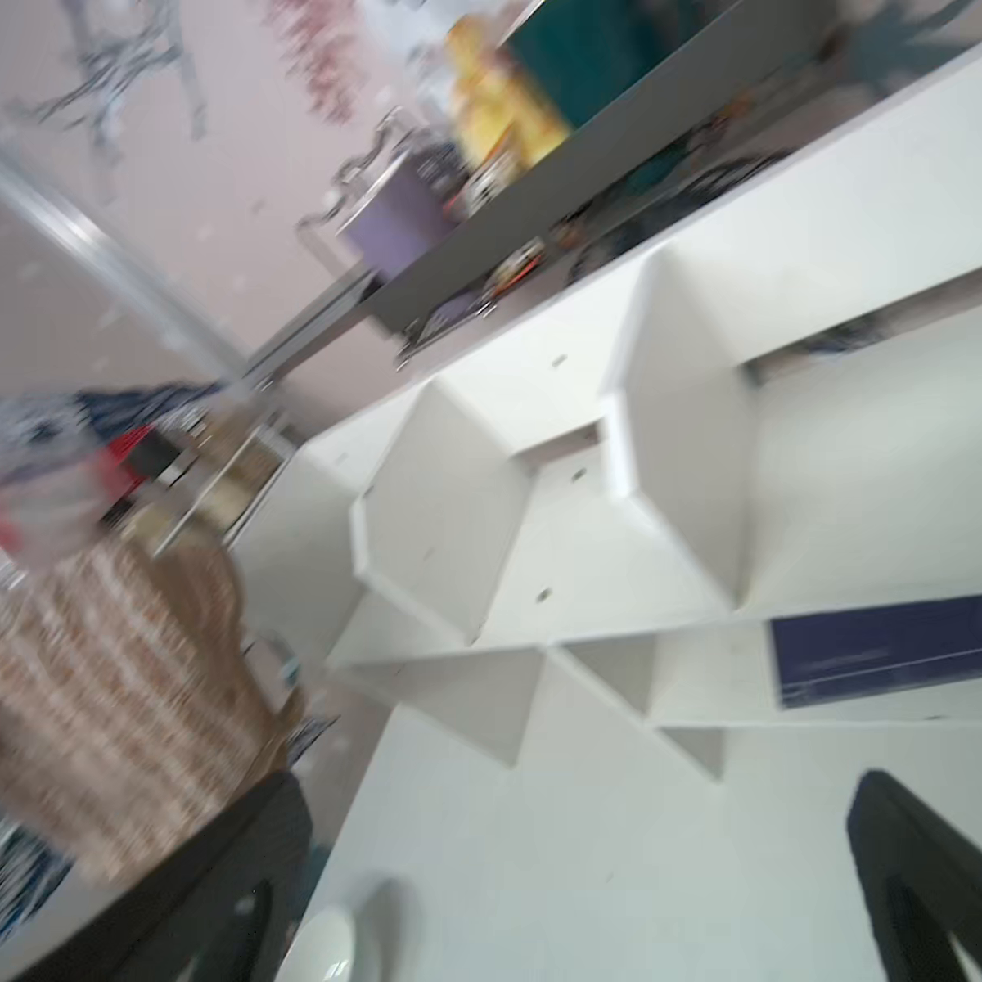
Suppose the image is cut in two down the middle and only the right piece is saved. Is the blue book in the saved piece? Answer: Yes
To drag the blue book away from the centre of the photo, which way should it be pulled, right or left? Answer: Right
